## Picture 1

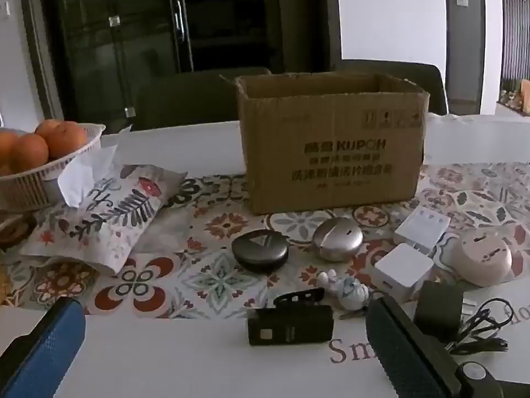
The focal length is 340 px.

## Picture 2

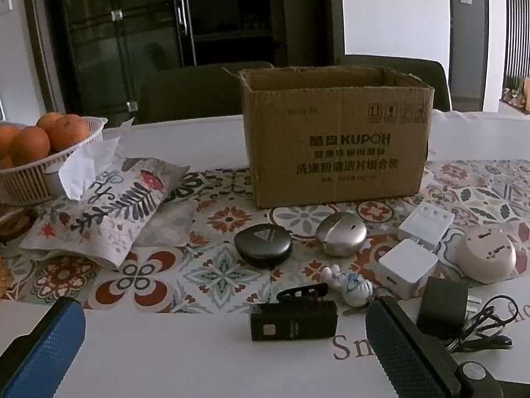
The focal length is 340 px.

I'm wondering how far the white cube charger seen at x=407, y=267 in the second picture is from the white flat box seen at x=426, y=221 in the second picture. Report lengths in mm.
~95 millimetres
